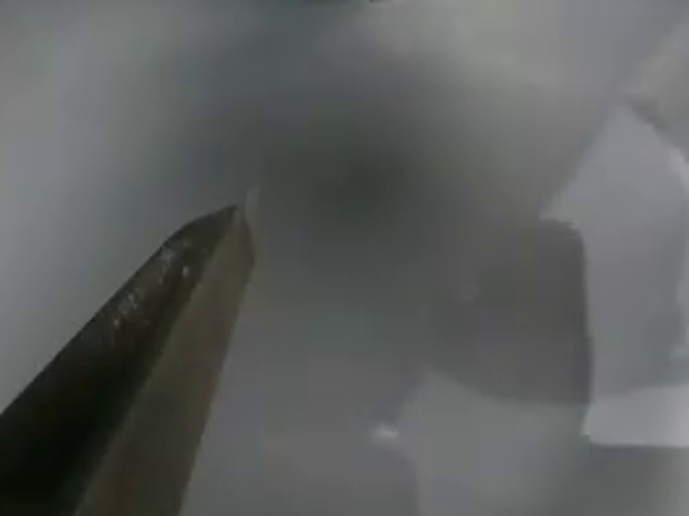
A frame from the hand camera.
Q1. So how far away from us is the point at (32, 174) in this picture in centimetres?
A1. 23.6

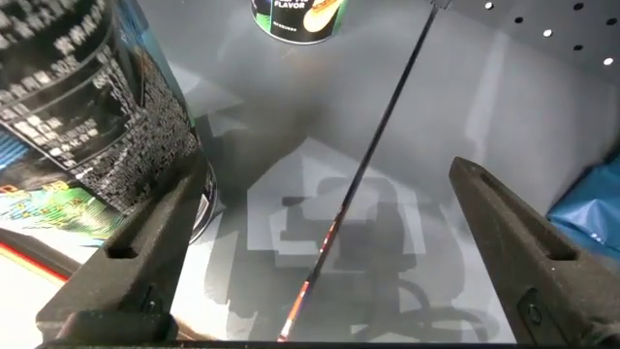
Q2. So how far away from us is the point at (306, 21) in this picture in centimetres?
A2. 21.4

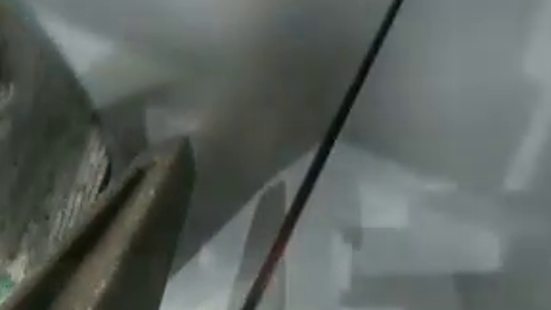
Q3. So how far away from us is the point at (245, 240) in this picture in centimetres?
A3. 19.7

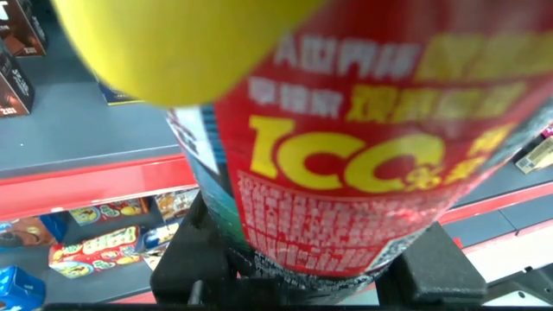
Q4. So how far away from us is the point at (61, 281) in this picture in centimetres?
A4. 53.1

